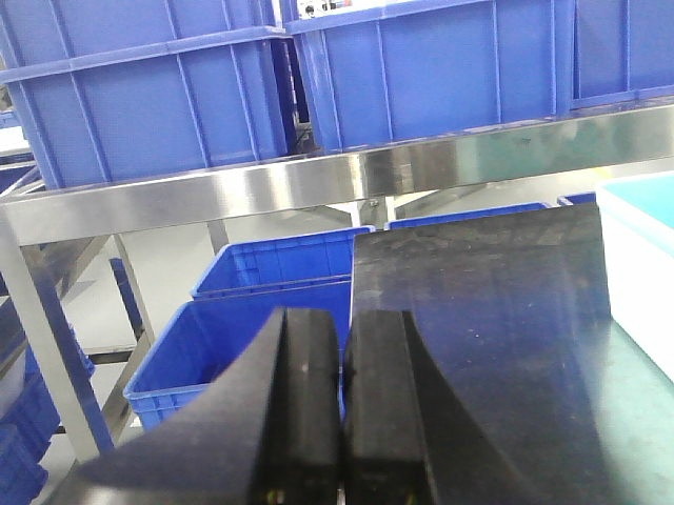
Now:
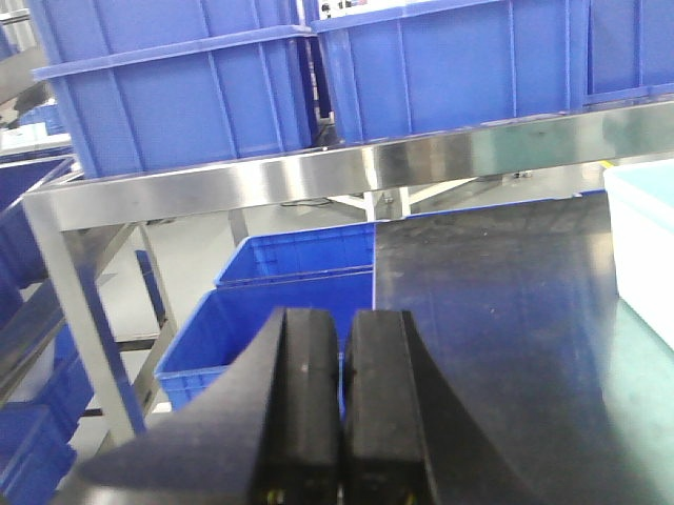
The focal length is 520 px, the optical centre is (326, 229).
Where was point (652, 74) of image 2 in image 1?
[639, 77]
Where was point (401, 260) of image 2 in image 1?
[381, 276]
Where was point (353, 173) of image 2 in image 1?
[334, 182]
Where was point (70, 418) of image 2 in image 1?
[41, 436]
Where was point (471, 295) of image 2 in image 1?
[454, 316]
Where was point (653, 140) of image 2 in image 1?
[643, 147]
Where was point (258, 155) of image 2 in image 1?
[231, 163]
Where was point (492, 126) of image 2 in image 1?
[475, 133]
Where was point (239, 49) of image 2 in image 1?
[209, 52]
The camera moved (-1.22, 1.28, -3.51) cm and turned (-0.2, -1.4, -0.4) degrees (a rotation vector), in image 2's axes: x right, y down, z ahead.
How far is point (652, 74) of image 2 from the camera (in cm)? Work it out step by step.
In image 1: (639, 77)
Lens distortion: small
Without the rotation = (639, 77) rotated by (0.2, 1.4, 0.4) degrees = (658, 75)
Shift in x = 658 - 652 = 6 px, too small to triangulate
Estimated depth ≈ 76.1 cm
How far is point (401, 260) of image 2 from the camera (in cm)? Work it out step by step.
In image 1: (381, 276)
Lens distortion: small
Without the rotation = (381, 276) rotated by (0.2, 1.4, 0.4) degrees = (394, 275)
Shift in y = 275 - 260 = 15 px
Pixels from centre = 275 - 229 = 46 px
Depth = (focal length × move down - pixels from centre × move ahead) / shift = (520 × 1.28 - 46 × (-3.51)) / 15 = (665.6 - (-161.46)) / 15 = 827.06 / 15 = 55.1 cm
